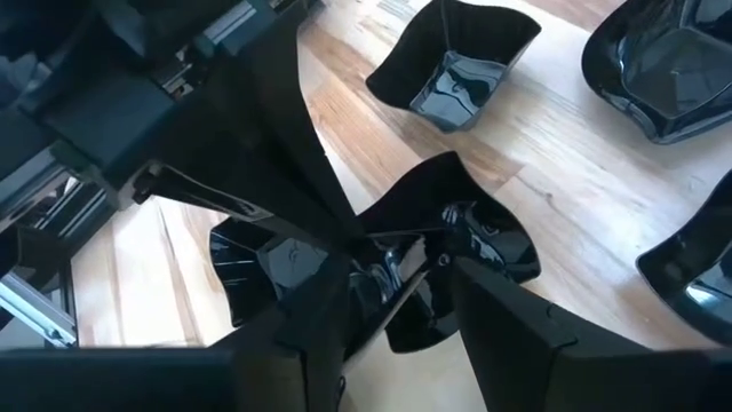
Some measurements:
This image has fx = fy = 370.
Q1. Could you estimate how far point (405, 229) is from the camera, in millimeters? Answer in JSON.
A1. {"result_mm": 209}

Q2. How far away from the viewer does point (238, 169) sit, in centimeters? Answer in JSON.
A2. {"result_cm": 11.7}

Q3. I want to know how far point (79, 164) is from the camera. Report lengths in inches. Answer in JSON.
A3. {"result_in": 3.6}

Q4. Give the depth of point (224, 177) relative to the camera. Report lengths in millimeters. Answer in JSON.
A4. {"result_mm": 114}

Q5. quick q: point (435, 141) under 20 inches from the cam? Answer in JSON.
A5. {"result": true}

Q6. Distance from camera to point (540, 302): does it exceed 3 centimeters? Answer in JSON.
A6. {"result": true}

